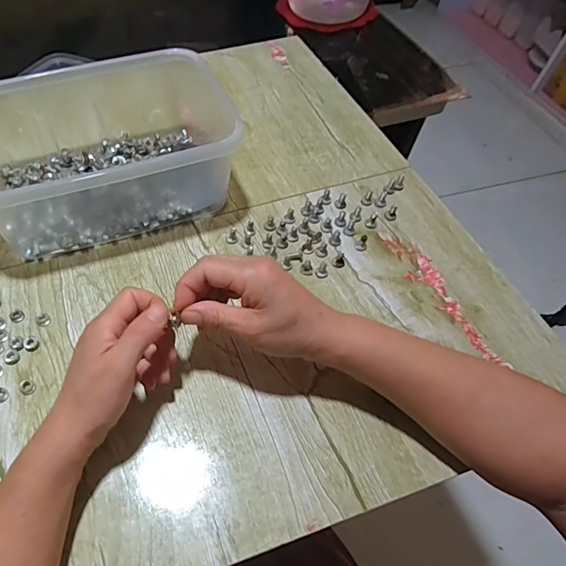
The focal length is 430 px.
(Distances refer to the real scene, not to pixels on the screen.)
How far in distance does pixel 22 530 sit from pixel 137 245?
0.266 meters

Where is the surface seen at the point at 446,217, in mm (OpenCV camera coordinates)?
(157, -62, 485)

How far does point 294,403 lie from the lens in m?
0.341

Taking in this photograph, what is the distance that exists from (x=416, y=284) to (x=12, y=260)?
1.248 feet

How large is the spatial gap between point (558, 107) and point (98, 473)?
5.822 feet

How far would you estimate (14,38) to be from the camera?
185.8 centimetres

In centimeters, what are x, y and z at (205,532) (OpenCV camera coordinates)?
(-5.3, 17.1, 27.4)

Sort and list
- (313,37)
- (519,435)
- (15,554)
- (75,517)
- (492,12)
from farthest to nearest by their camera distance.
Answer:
1. (492,12)
2. (313,37)
3. (519,435)
4. (75,517)
5. (15,554)

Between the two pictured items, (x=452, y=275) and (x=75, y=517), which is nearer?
(x=75, y=517)

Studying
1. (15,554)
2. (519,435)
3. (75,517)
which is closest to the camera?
(15,554)

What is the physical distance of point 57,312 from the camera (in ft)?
1.165

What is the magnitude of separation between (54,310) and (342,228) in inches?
11.24

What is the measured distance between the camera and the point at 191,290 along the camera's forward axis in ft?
0.977

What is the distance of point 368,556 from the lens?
30.50 inches

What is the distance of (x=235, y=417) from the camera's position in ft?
1.071

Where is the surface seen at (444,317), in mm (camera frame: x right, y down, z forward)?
(136, 33, 413)

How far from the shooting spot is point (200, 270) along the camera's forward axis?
0.965 ft

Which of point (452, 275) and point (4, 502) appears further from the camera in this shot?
point (452, 275)

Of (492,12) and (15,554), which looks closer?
(15,554)

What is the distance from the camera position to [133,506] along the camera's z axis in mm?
275

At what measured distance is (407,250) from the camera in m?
0.452

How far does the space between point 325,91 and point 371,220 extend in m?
0.222

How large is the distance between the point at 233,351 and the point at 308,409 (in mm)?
77
